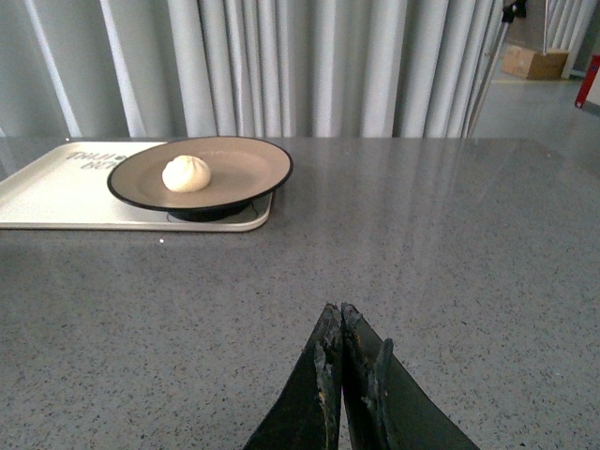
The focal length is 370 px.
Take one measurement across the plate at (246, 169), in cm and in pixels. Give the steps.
Real size ≈ 21.7 cm
Edge pixels: (107, 179), (290, 171)
Size in pixels = sqrt((290 - 107)^2 + (179 - 171)^2) = 183 px
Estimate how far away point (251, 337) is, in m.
0.298
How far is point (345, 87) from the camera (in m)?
0.696
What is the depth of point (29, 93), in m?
0.714
